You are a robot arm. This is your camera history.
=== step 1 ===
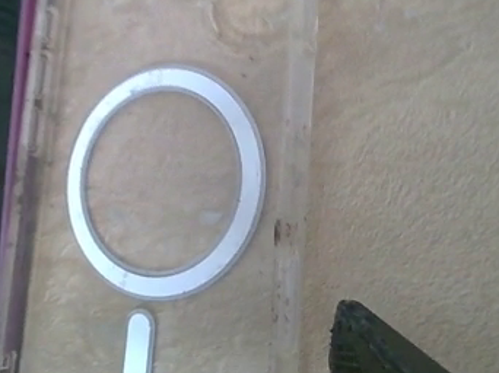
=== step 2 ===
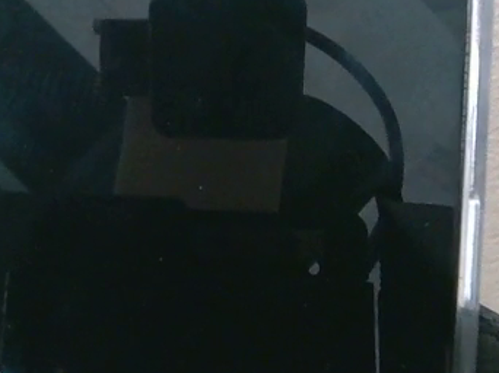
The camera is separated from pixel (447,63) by 80 millimeters.
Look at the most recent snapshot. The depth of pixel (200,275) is 83 millimeters.
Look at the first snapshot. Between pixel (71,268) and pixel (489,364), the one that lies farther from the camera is pixel (71,268).
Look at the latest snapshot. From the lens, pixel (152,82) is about 77 millimeters away.
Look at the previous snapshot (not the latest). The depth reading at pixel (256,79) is 131 millimeters.
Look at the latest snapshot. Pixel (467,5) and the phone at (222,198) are 41 millimeters apart.
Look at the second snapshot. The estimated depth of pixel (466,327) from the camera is 88 millimeters.
